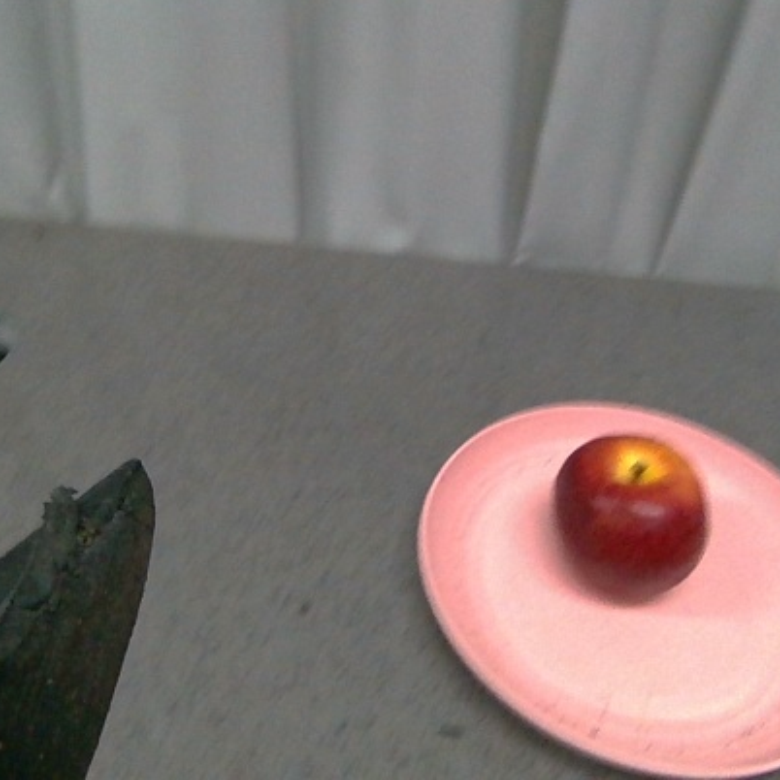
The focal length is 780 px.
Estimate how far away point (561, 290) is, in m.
0.68
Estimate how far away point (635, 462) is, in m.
0.39
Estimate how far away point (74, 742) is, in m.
0.08
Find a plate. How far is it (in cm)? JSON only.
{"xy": [701, 682], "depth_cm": 37.0}
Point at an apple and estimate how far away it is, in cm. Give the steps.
Position in the image: (629, 493)
Endpoints: (631, 435), (631, 600)
Size in pixels = 600 - 435 = 165 px
Physical size ~ 8.3 cm
Distance = focal length * physical size / size in pixels = 780 * 8.3 / 165 = 39.2 cm
